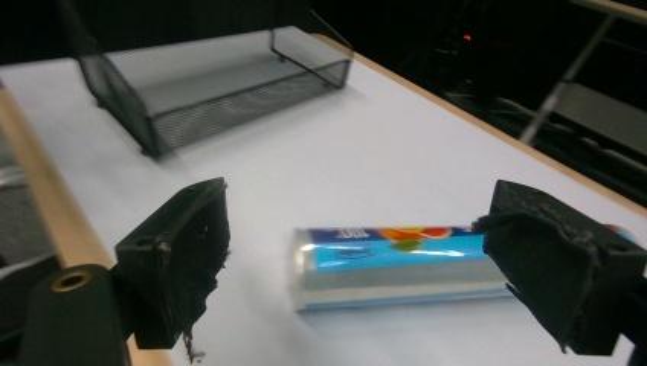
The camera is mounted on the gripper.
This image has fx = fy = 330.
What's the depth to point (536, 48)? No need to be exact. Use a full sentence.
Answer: The estimated depth of point (536, 48) from the camera is 65 inches.
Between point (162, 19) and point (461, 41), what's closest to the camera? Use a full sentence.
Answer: In the depth comparison of point (162, 19) and point (461, 41), the closer one is point (162, 19).
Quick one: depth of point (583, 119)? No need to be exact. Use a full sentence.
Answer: The depth at point (583, 119) is 65 inches.
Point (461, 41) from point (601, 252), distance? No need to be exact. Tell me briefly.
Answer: Straight-line distance, point (461, 41) to point (601, 252): 80 inches.
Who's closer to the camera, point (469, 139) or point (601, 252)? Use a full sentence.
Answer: Of point (469, 139) and point (601, 252), the shallower in depth is point (601, 252).
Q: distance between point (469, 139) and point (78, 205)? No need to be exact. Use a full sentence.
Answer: Taking depth into account, point (469, 139) and point (78, 205) are 19 inches apart.
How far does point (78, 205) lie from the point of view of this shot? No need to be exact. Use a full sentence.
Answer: The z-distance from the camera to point (78, 205) is 12 inches.
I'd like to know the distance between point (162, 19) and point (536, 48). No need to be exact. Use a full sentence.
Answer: The segment joining point (162, 19) and point (536, 48) has a length of 72 inches.
